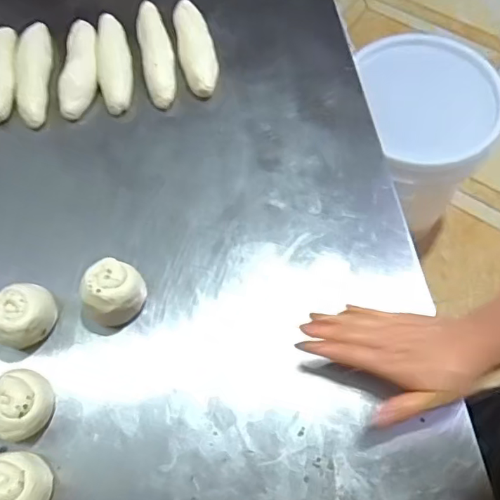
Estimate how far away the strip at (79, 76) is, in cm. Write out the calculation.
Opposite edges: (77, 19), (76, 119)
Actual size ≈ 13.2 cm
Size in pixels = √((77 − 76)² + (119 − 19)²) = 100 px
Focal length ≈ 500 px
Depth = focal length × actual size / size in pixels = 500 × 13.2 / 100 = 66.0 cm
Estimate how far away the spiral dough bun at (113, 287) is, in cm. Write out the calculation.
Opposite edges: (112, 257), (112, 327)
Actual size ≈ 6.9 cm
Size in pixels = 327 − 257 = 70 px
Depth = focal length × actual size / size in pixels = 500 × 6.9 / 70 = 49.3 cm
